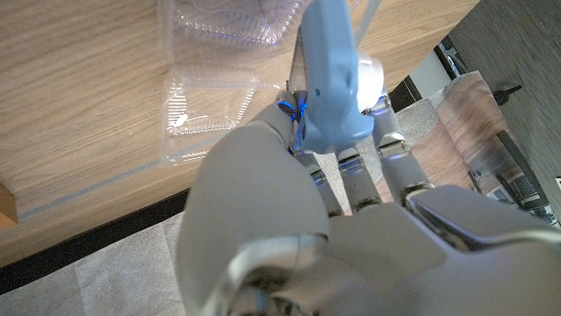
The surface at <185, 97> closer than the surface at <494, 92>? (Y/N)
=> Y.
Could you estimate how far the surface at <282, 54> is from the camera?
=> 23.0 centimeters.
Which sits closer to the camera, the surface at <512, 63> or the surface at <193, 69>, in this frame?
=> The surface at <193, 69>.
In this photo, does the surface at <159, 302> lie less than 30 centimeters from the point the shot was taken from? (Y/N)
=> N.
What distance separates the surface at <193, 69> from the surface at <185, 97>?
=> 3.9 centimeters.
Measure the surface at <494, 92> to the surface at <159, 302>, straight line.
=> 196.2 centimeters.
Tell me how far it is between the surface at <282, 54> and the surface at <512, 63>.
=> 164.2 centimeters.
